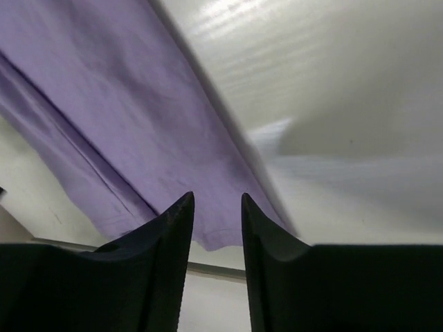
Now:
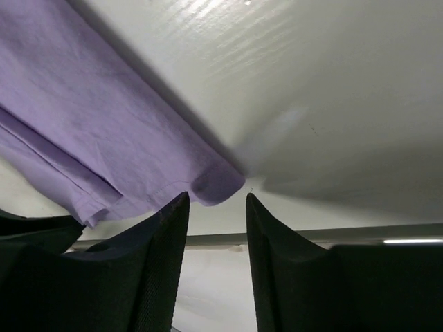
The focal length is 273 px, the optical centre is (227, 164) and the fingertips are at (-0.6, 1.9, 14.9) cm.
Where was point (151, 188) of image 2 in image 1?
[209, 229]
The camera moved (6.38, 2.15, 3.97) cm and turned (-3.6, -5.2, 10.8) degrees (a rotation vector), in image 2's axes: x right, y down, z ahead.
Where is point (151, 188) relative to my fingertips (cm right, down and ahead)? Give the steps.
In image 1: (209, 229)
Lens distortion: small
Without the rotation = (209, 229) rotated by (3.6, 5.2, -10.8) degrees = (244, 211)
Shift in x = 244 - 151 = 93 px
Pixels from centre = 244 - 227 = 17 px
Depth = (focal length * move right - pixels from centre * move ahead) / shift = (273 * 6.38 - 17 * 3.97) / 93 = (1741.74 - 67.49) / 93 = 1674.25 / 93 = 18.0 cm
Right of the camera = (x - centre x) * depth / focal length = (151 - 227) * 18.0 / 273 = -5.0 cm
Down from the camera = (y - centre y) * depth / focal length = (188 - 164) * 18.0 / 273 = 1.6 cm
From the fingertips = (right, down, depth) - fingertips = (-5.0, 1.6, 18.0) - (-0.6, 1.9, 14.9) = (-4.4, -0.3, 3.1) cm
Between the fingers? no
